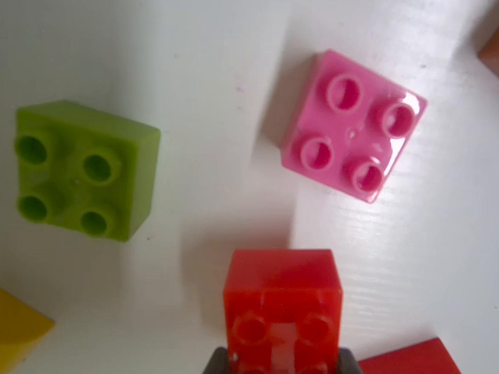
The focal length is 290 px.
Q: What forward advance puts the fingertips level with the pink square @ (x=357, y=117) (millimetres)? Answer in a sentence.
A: Measured along the approach axis, the fingertips are short of the pink square @ (x=357, y=117) by 22 mm.
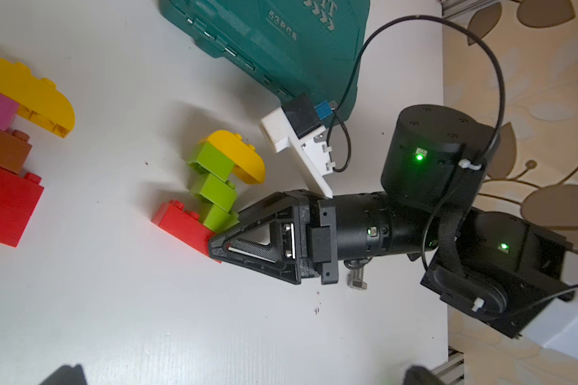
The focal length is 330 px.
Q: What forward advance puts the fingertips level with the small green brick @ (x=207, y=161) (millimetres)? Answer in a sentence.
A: Measured along the approach axis, the fingertips are short of the small green brick @ (x=207, y=161) by 199 mm.
